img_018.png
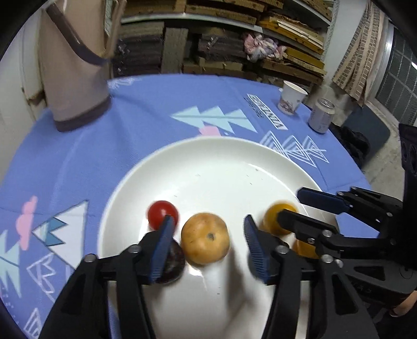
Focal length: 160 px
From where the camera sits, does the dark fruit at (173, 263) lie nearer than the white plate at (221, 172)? yes
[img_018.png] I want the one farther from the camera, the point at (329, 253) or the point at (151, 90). point at (151, 90)
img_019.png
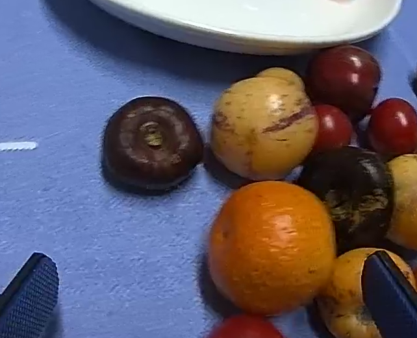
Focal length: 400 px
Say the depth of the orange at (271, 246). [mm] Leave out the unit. 122
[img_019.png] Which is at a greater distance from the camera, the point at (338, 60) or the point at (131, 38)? point at (131, 38)
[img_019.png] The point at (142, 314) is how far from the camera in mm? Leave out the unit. 142
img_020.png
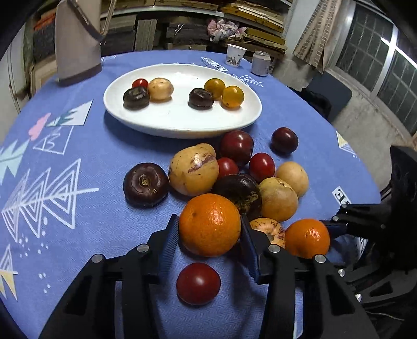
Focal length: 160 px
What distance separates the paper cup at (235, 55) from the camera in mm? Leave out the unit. 454
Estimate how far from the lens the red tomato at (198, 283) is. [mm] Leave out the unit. 86
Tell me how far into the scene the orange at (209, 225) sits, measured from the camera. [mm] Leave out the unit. 97
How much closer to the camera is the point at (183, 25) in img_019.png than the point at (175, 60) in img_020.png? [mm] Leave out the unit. 253
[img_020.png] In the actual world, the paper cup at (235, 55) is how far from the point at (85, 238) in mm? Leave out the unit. 642
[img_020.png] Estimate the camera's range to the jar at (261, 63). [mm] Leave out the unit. 439
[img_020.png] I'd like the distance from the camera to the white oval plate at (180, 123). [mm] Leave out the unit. 207
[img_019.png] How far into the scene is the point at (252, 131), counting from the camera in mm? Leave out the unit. 153
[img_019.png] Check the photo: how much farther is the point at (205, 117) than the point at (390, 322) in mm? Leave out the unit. 102
